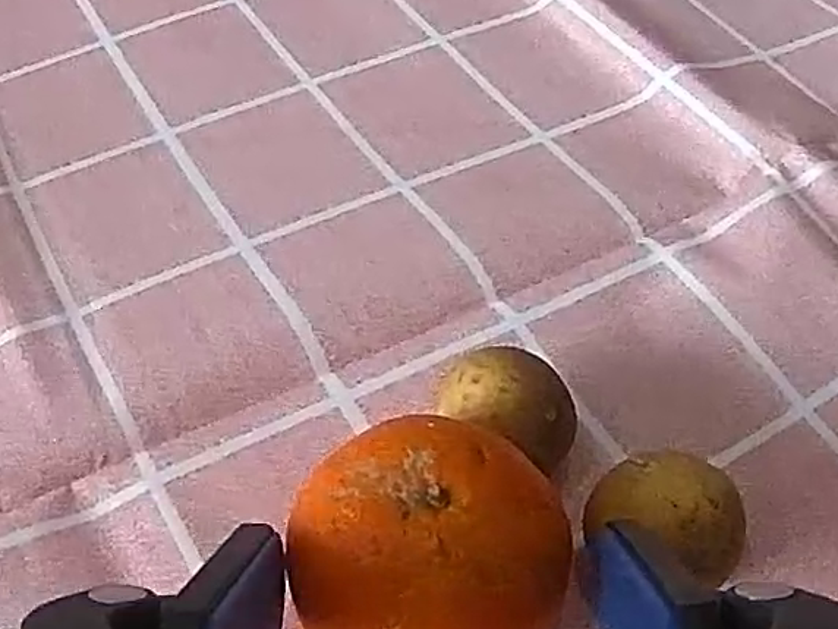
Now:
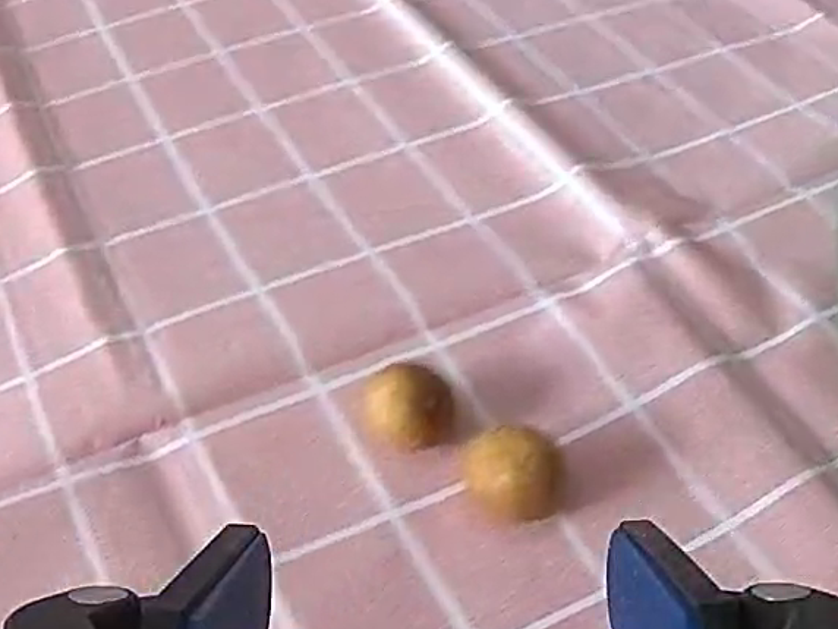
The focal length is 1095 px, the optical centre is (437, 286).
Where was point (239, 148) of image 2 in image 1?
[211, 50]
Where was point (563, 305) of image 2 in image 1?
[686, 259]
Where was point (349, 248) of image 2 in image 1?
[373, 181]
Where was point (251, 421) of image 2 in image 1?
[240, 453]
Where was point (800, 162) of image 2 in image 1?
out of view
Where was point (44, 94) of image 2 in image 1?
out of view
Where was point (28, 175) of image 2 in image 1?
out of view
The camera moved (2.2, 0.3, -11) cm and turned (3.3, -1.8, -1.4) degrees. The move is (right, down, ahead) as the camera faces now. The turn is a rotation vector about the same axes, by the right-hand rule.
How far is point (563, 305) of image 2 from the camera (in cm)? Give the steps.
Match in image 1: (686, 259)
Lens distortion: small
With the camera's turn undone = (686, 259) rotated by (-3.3, 1.8, 1.4) degrees = (722, 329)
Parallax in x = 722 - 563 = 159 px
Pixels from centre = 722 - 437 = 285 px
Depth = (focal length * move right - pixels from centre * move ahead) / parallax = (1095 * 2.2 - 285 * (-11)) / 159 = (2409 - (-3135)) / 159 = 5544 / 159 = 34.9 cm
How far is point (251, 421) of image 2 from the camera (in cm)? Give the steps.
Match in image 1: (240, 453)
Lens distortion: small
With the camera's turn undone = (240, 453) rotated by (-3.3, 1.8, 1.4) degrees = (269, 513)
Parallax in y = 513 - 421 = 92 px
Pixels from centre = 513 - 286 = 227 px
Depth = (focal length * move down - pixels from centre * move ahead) / parallax = (1095 * 0.3 - 227 * (-11)) / 92 = (328.5 - (-2497)) / 92 = 2825.5 / 92 = 30.7 cm
